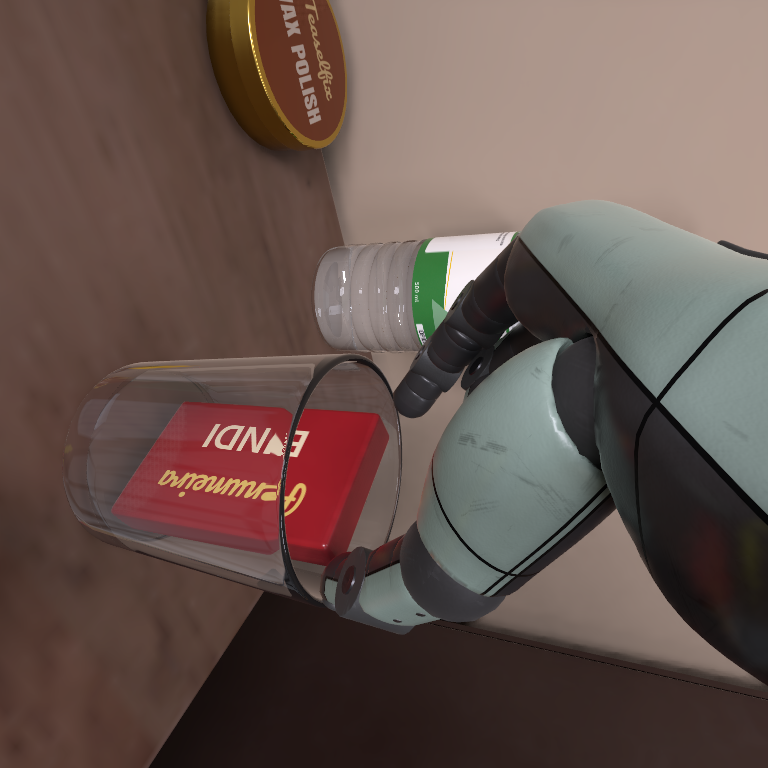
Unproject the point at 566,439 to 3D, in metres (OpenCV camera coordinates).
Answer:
(0.027, 0.008, 0.086)

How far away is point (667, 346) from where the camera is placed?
7.1cm

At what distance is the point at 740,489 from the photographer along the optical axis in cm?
5.7

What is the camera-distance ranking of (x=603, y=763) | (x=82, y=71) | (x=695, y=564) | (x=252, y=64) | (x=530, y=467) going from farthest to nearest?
1. (x=603, y=763)
2. (x=252, y=64)
3. (x=82, y=71)
4. (x=530, y=467)
5. (x=695, y=564)

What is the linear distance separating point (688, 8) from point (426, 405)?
8.23 inches

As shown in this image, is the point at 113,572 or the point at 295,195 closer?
the point at 113,572

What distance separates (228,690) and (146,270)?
1.347ft

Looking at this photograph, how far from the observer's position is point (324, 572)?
16.4cm

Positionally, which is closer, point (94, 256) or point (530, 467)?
point (530, 467)

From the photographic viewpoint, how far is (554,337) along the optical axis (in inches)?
4.18

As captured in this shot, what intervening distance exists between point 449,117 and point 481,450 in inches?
10.47

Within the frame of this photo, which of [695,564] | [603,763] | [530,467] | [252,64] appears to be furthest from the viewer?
[603,763]

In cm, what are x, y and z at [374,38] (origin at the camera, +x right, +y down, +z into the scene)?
(-0.5, -17.9, 30.4)

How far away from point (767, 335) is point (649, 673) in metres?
0.467

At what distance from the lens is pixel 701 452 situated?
0.061 metres

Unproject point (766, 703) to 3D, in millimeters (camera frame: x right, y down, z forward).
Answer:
(264, 221, 406)

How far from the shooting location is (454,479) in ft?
0.323

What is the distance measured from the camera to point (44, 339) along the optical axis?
189mm

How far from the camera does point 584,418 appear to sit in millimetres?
85

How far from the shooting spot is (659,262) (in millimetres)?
85

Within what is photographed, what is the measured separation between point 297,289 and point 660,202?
0.192 m

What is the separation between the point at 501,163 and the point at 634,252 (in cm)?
24.4

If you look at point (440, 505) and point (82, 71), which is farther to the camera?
point (82, 71)
